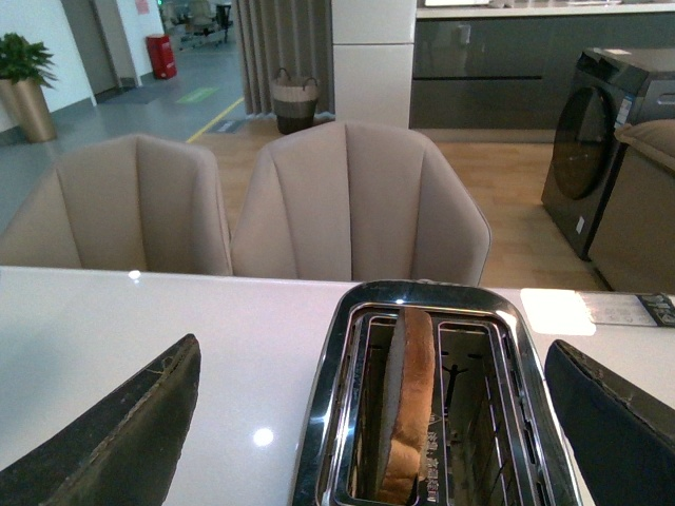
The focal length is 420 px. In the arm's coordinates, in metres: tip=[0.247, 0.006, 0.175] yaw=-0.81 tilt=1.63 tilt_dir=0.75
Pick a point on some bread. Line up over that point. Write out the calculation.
Bread: pixel (407, 401)
Where the gripper would land: below the image
Error right in the image ~ 0.027 m
Error up in the image ~ 0.086 m
Image right, in the arm's axes = (cos(yaw), sin(yaw)) = (cos(-0.81), sin(-0.81)) = (0.689, -0.724)
Image up, in the arm's axes = (-sin(yaw), cos(yaw)) = (0.724, 0.689)
Move = error right * image right + error up * image up = 0.027 * (0.689, -0.724) + 0.086 * (0.724, 0.689) = (0.081, 0.040) m
Goal = tip + move = (0.247, 0.006) + (0.081, 0.040) = (0.328, 0.046) m
Distance to move = sqrt(0.081**2 + 0.040**2) = 0.090 m
Lined up to begin with (within 0.02 m)? 0.090 >= 0.02, so no
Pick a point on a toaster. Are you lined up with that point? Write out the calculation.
Toaster: pixel (327, 423)
Where the gripper would land: below the image
Error right in the image ~ -0.018 m
Error up in the image ~ 0.103 m
Image right, in the arm's axes = (cos(yaw), sin(yaw)) = (cos(-0.81), sin(-0.81)) = (0.689, -0.724)
Image up, in the arm's axes = (-sin(yaw), cos(yaw)) = (0.724, 0.689)
Move = error right * image right + error up * image up = -0.018 * (0.689, -0.724) + 0.103 * (0.724, 0.689) = (0.062, 0.084) m
Goal = tip + move = (0.247, 0.006) + (0.062, 0.084) = (0.309, 0.090) m
Distance to move = sqrt(0.062**2 + 0.084**2) = 0.104 m
Lined up (within 0.02 m)? 0.104 >= 0.02, so no
